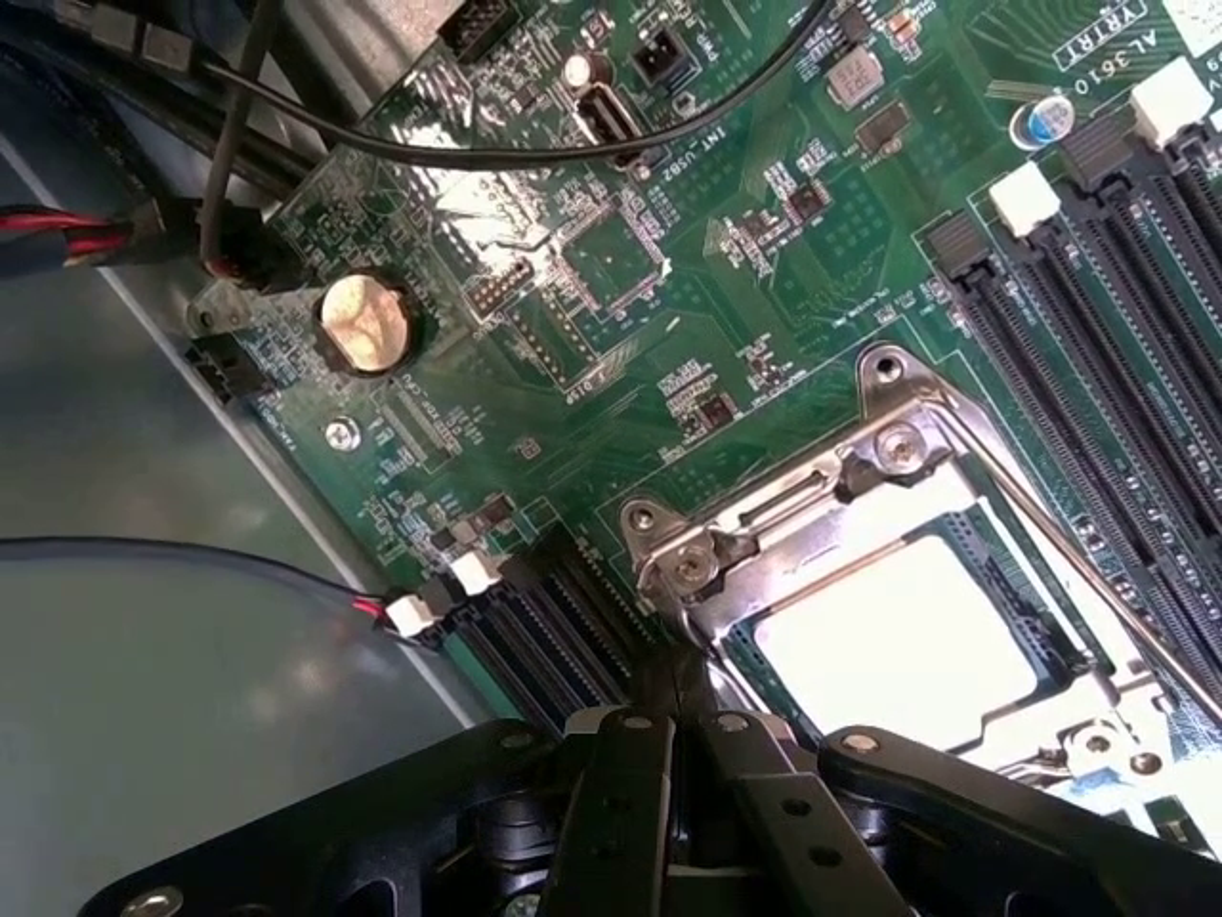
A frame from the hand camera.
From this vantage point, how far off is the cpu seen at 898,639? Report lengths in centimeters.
14.5 cm
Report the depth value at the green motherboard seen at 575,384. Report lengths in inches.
6.0 in
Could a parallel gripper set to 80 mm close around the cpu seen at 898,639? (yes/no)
Yes
